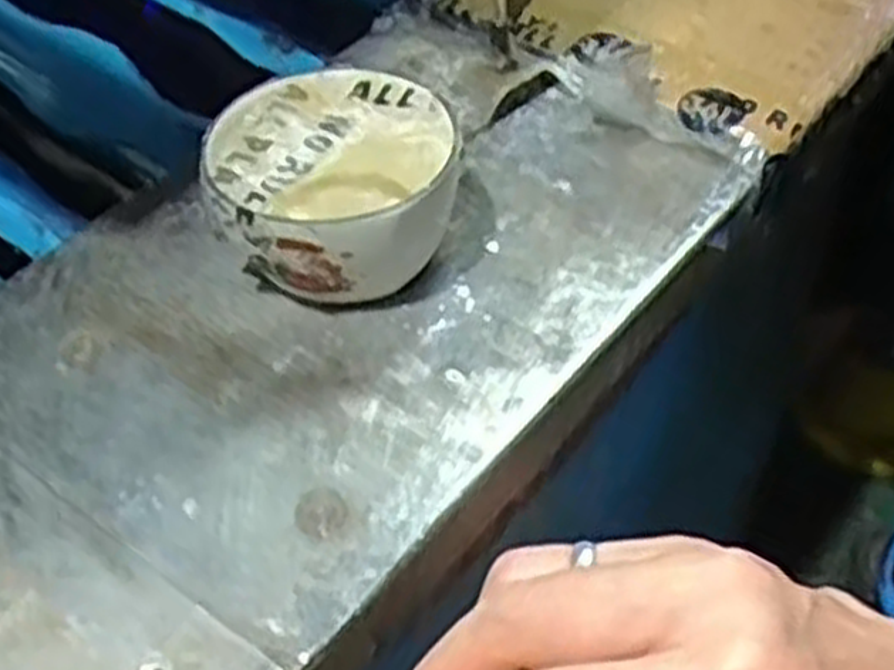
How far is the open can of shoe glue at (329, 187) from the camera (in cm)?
48.9
